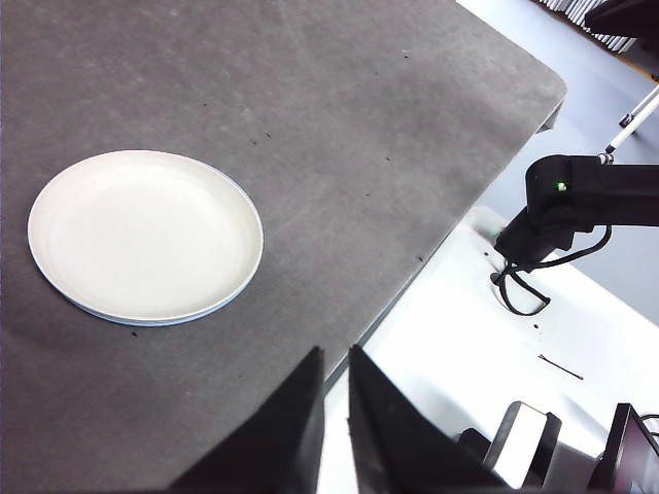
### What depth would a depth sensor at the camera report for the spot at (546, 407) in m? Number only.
0.493

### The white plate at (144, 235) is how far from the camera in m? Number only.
0.466

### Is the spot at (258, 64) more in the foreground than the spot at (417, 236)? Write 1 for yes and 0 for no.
0

